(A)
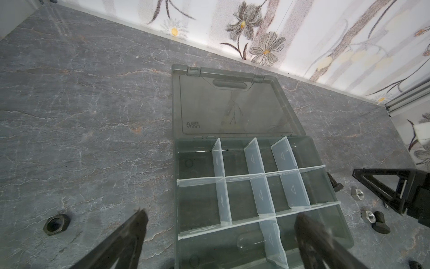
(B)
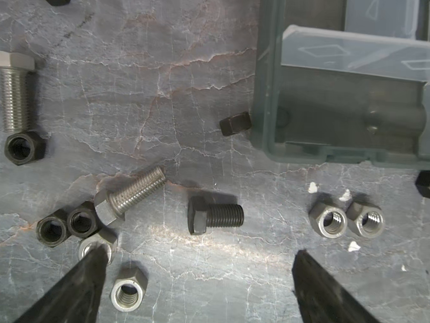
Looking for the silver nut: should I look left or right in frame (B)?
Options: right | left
left
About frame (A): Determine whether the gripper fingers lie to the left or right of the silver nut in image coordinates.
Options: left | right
left
